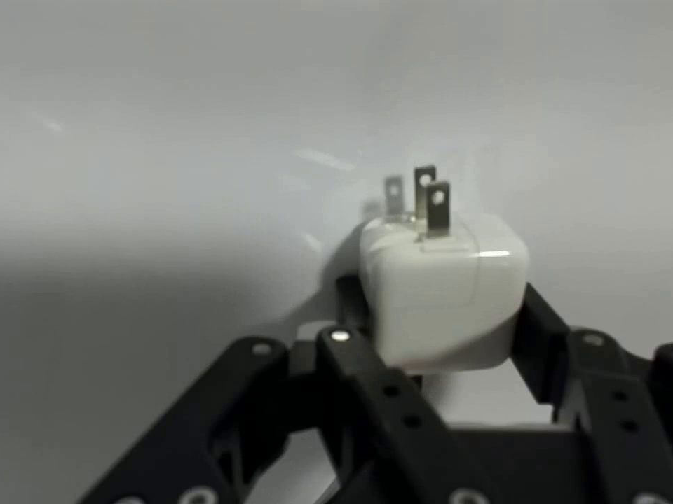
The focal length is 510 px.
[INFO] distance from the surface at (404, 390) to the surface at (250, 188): 8.1 centimeters
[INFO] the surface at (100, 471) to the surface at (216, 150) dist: 11.5 centimeters
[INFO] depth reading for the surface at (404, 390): 9.7 centimeters
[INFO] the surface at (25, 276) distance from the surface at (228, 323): 5.8 centimeters
